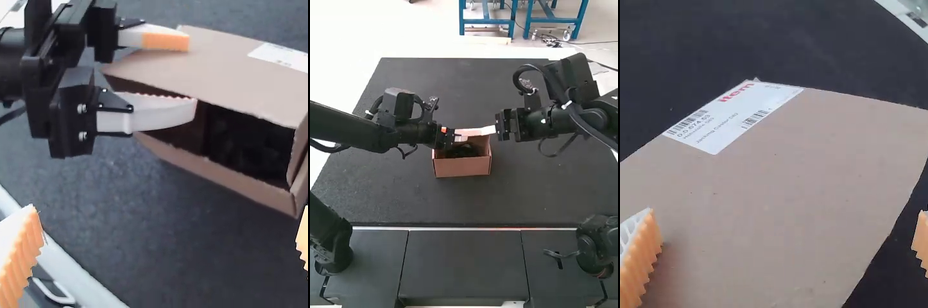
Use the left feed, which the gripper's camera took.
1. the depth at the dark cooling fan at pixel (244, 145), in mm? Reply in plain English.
The range from the camera to the dark cooling fan at pixel (244, 145) is 342 mm.
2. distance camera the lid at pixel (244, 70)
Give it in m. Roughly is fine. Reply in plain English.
From the lens, the lid at pixel (244, 70) is about 0.25 m away.
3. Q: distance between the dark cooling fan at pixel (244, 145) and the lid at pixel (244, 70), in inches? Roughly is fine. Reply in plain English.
The 3D distance between the dark cooling fan at pixel (244, 145) and the lid at pixel (244, 70) comes to 4 in.
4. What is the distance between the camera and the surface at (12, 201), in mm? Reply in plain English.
Seen from the camera, the surface at (12, 201) lies at a depth of 482 mm.
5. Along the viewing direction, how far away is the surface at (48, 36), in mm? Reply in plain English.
In camera coordinates, the surface at (48, 36) has a depth of 218 mm.
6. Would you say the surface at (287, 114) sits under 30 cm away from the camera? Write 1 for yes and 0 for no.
1
